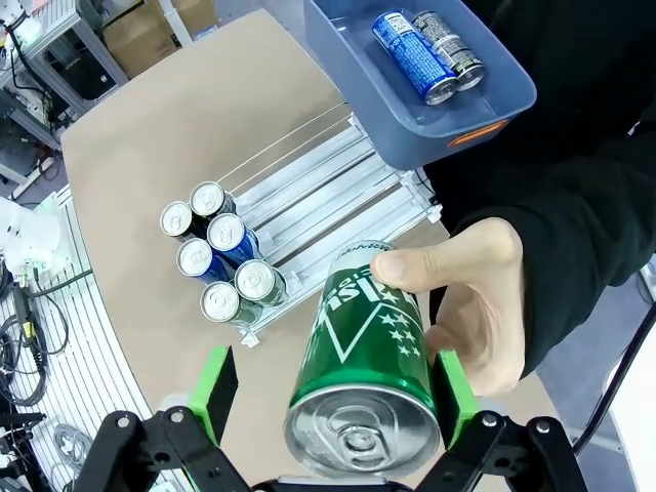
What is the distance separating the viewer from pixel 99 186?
26.18 inches

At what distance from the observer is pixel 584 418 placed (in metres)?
1.28

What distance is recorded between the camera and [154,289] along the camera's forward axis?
607mm

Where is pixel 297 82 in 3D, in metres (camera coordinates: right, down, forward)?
(-0.057, -0.348, 0.679)

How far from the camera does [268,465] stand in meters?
0.53

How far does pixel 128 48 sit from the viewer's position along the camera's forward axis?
147.2cm

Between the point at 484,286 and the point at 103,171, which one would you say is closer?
the point at 484,286

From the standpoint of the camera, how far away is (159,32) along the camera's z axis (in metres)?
1.49

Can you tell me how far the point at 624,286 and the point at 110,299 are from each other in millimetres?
2069

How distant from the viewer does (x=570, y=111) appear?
379mm

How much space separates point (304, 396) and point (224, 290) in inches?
14.39

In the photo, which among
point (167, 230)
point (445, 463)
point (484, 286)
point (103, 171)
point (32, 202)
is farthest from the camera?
point (32, 202)

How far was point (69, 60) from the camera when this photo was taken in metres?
1.60

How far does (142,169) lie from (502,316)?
2.287 feet

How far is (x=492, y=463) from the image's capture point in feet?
0.28

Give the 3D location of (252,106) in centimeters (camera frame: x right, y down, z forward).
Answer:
(-14.5, -29.7, 67.4)

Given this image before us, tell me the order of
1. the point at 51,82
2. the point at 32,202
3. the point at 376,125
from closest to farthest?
the point at 376,125, the point at 51,82, the point at 32,202

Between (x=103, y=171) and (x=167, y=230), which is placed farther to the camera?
(x=103, y=171)

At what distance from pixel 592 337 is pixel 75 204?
1997 millimetres

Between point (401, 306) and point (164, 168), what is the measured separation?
0.64 m

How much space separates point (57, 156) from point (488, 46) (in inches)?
88.93

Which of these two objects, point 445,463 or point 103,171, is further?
point 103,171

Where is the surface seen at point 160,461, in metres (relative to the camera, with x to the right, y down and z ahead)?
(-0.048, 0.059, 0.088)
